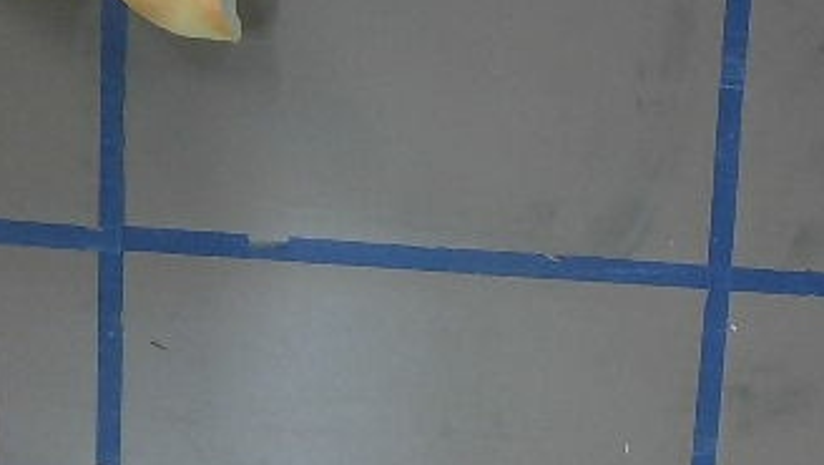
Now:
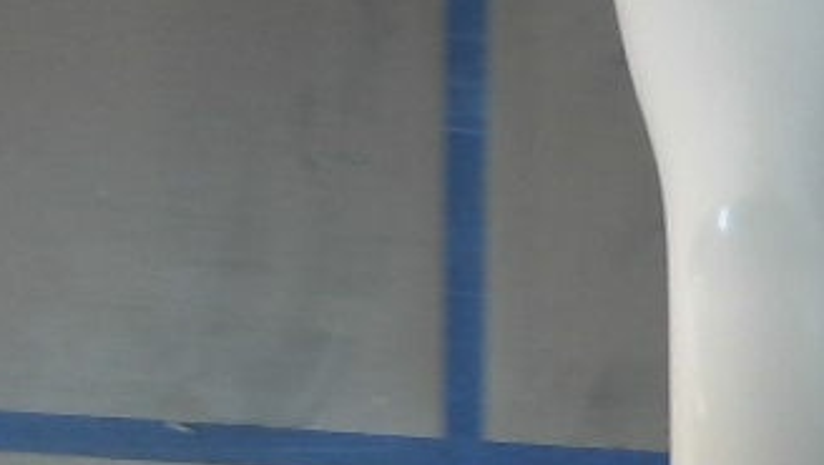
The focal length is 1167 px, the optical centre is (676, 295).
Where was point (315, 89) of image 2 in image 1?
[643, 61]
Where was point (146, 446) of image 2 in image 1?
[530, 268]
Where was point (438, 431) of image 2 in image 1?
[703, 260]
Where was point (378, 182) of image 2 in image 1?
[676, 115]
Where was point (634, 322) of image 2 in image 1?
[820, 198]
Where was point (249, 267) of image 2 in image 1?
[598, 163]
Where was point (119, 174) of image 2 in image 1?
[524, 108]
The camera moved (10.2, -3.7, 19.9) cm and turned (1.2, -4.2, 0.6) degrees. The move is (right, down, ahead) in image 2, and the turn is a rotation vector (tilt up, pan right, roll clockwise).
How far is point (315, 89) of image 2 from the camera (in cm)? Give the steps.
In image 1: (643, 61)
Lens distortion: small
Without the rotation = (643, 61) rotated by (-1.2, 4.2, -0.6) degrees = (726, 86)
Parallax in x = 726 - 315 = 411 px
Pixels from centre = 726 - 676 = 50 px
Depth = (focal length * move right - pixels from centre * move ahead) / parallax = (1167 * 10.2 - 50 * 19.9) / 411 = (11903.4 - 995) / 411 = 10908.4 / 411 = 26.5 cm
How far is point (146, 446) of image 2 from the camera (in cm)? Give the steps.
In image 1: (530, 268)
Lens distortion: small
Without the rotation = (530, 268) rotated by (-1.2, 4.2, -0.6) degrees = (616, 294)
Parallax in x = 616 - 146 = 470 px
Pixels from centre = 616 - 676 = -60 px
Depth = (focal length * move right - pixels from centre * move ahead) / parallax = (1167 * 10.2 - (-60) * 19.9) / 470 = (11903.4 - (-1194)) / 470 = 13097.4 / 470 = 27.9 cm
